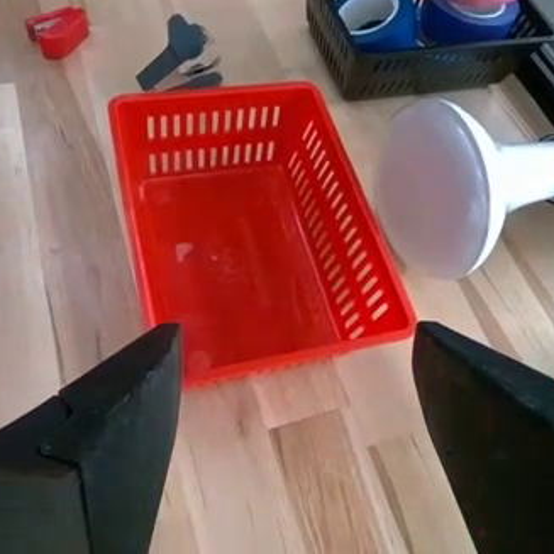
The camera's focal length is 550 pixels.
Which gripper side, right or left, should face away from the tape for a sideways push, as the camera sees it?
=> Left.
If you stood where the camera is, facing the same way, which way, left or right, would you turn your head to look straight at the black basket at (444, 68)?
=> Right.
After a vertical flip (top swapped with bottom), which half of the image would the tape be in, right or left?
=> Right.
